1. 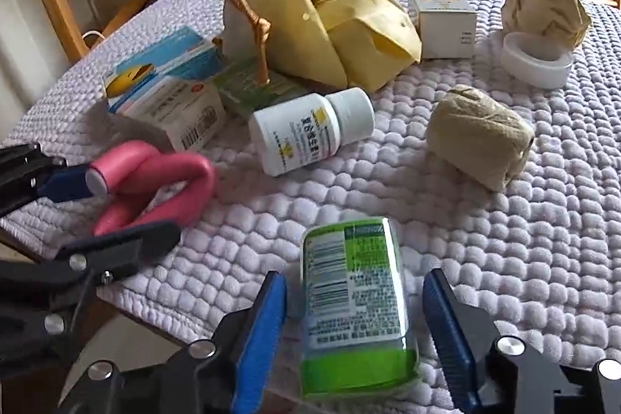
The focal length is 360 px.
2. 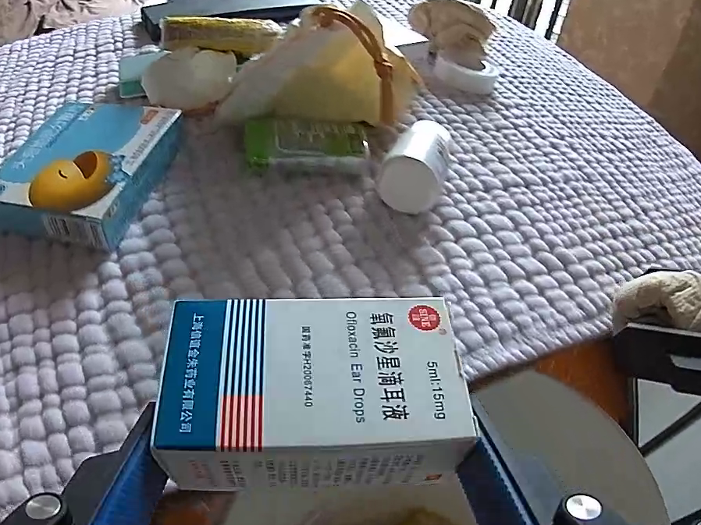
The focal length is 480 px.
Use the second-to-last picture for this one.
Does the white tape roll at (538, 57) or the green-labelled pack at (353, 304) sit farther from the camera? The white tape roll.
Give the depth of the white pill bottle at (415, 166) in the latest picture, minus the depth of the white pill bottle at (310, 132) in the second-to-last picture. 2.1 inches.
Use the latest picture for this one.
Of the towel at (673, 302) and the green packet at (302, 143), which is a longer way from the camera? The green packet.
